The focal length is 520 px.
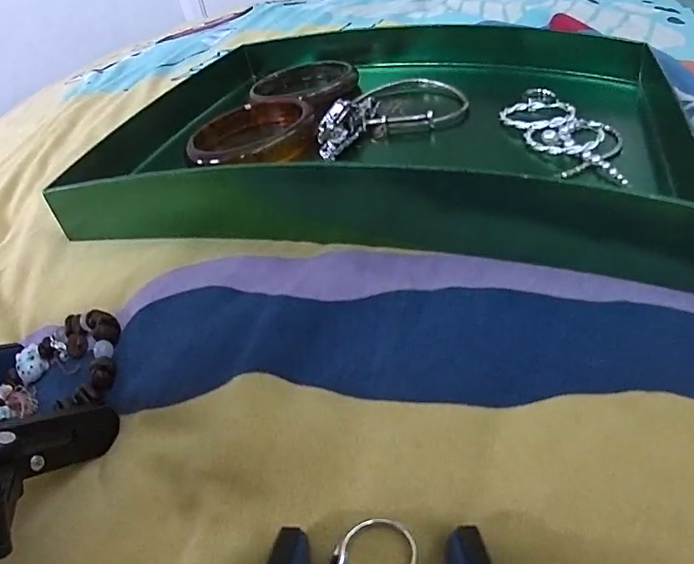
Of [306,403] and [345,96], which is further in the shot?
[345,96]

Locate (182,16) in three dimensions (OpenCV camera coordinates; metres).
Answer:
(-0.837, -1.411, 2.301)

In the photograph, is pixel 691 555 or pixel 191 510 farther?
pixel 191 510

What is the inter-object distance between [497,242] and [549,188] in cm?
2.7

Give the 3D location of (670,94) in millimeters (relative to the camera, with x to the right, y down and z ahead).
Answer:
(154, -104, 207)

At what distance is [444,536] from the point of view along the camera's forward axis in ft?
0.337

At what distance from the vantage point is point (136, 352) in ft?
0.537

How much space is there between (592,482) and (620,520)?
0.040ft

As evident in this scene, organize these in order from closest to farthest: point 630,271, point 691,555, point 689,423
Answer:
point 691,555 < point 689,423 < point 630,271

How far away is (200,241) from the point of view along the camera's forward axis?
0.689 feet

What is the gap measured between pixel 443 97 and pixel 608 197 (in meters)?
0.173

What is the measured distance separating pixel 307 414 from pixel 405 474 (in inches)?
1.29

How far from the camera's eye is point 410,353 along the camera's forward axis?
0.144 metres

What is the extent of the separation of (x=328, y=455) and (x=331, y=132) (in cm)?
17.5

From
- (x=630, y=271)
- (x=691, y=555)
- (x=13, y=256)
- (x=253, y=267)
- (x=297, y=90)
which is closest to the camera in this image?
(x=691, y=555)

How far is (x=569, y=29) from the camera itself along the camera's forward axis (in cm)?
34.7

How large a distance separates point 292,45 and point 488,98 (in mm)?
169

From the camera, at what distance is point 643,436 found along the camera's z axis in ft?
0.357

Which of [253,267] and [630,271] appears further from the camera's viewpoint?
[253,267]

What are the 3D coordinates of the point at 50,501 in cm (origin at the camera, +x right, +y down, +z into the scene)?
(-9.4, 6.2, 12.9)

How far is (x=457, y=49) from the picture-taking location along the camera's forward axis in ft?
1.079

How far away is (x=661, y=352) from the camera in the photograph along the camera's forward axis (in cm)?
12.7

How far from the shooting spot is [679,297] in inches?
5.54
